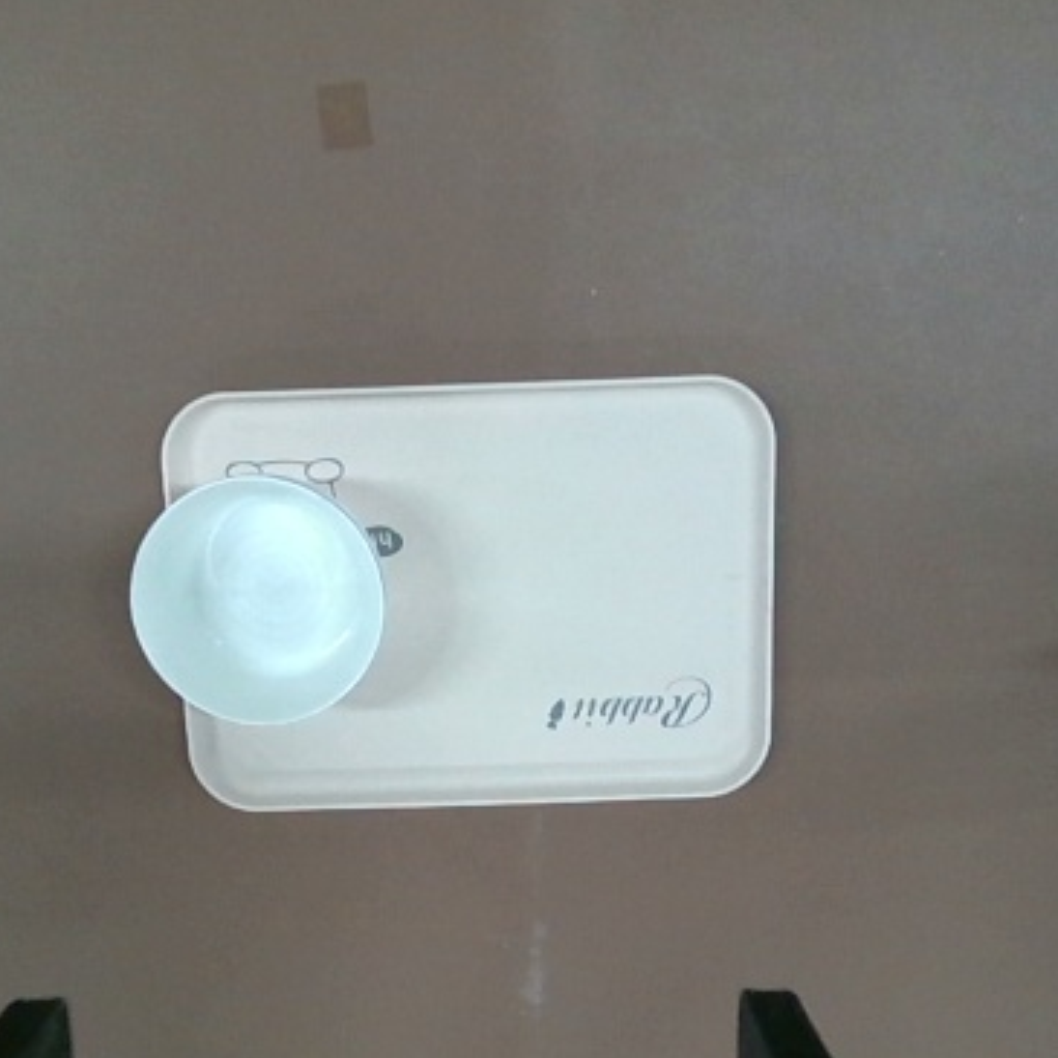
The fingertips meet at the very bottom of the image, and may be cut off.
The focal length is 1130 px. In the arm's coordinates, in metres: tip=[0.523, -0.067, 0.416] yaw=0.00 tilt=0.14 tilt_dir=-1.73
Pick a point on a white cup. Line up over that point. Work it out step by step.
White cup: pixel (256, 578)
Spot straight below the gripper: (478, 526)
Offset right in the image ≈ -0.112 m
Offset up in the image ≈ -0.021 m
Image right, in the arm's axes = (cos(yaw), sin(yaw)) = (cos(0.00), sin(0.00)) = (1.000, 0.000)
Image up, in the arm's axes = (-sin(yaw), cos(yaw)) = (0.000, 1.000)
Move = offset right * image right + offset up * image up = -0.112 * (1.000, 0.000) + (-0.021) * (0.000, 1.000) = (-0.112, -0.021) m
Goal = tip + move = (0.523, -0.067) + (-0.112, -0.021) = (0.411, -0.088) m
Length of the move = sqrt((-0.112)^2 + (-0.021)^2) = 0.114 m
Lined up to begin with (within 0.02 m)? 0.114 >= 0.02, so no
